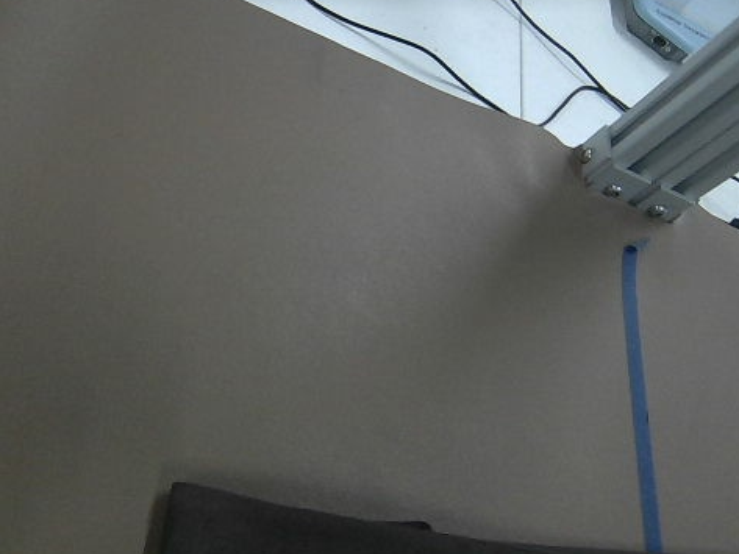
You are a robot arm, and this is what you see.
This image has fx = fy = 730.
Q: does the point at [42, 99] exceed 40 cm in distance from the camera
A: no
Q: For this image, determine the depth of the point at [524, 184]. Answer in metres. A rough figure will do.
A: Around 0.41 m.
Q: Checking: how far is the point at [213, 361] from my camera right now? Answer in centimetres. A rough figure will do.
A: The point at [213, 361] sits about 28 cm away.
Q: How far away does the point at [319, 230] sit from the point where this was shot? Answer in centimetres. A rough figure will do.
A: I'd estimate 33 cm.
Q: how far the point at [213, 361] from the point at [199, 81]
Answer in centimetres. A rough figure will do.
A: approx 14 cm
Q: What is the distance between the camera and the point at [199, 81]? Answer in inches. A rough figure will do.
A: Looks like 13 in.
